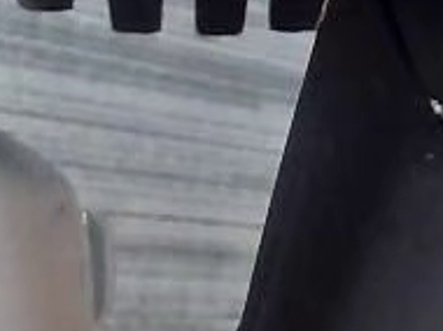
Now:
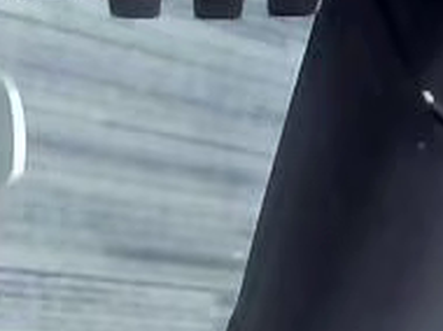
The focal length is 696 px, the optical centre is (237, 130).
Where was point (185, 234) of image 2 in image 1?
[169, 323]
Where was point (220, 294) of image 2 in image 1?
out of view
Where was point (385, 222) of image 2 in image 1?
on the gripper
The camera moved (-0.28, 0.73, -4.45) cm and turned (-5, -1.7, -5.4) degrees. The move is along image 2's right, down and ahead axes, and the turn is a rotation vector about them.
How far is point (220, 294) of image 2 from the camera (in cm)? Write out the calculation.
Same point in image 1: out of view, so can't triangulate
Depth by eye ≈ 58.6 cm
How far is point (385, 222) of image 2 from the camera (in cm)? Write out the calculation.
Same point in image 1: it moves with the camera, so can't triangulate
Depth by eye ≈ 4.5 cm
